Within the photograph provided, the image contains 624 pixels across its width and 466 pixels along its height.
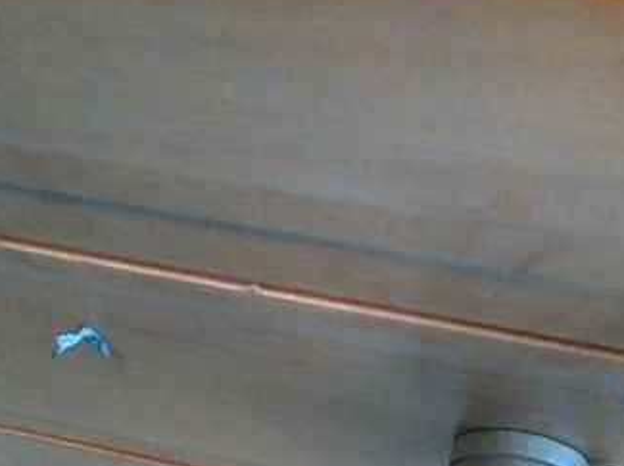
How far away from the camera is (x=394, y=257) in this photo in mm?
66

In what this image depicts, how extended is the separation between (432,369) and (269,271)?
22mm

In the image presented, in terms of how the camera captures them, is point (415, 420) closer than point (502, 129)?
No

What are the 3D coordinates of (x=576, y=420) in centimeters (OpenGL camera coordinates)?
(3.0, -2.1, -8.3)

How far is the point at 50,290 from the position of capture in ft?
0.280

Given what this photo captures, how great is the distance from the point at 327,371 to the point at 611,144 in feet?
0.146

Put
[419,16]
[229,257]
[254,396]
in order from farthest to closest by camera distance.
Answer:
[254,396] > [229,257] > [419,16]

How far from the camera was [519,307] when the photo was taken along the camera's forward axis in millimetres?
67

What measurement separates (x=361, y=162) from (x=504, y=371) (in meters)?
0.031

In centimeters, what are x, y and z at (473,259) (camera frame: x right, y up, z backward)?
(1.4, -0.2, -6.4)

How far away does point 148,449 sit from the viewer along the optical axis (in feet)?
0.445

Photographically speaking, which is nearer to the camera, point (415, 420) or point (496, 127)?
point (496, 127)

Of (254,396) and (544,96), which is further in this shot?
(254,396)

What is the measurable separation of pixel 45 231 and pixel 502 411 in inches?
2.05

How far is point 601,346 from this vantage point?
6.9 cm

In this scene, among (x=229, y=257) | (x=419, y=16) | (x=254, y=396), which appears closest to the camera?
(x=419, y=16)

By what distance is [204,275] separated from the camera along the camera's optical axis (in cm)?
7.7

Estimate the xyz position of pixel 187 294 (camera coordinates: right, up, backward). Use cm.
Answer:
(-1.2, -0.6, -8.0)

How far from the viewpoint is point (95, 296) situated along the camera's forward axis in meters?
0.085

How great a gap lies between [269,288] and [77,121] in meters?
0.022

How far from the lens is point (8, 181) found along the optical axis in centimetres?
7.3

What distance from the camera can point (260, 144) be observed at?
0.063m

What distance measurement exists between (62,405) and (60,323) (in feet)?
0.125
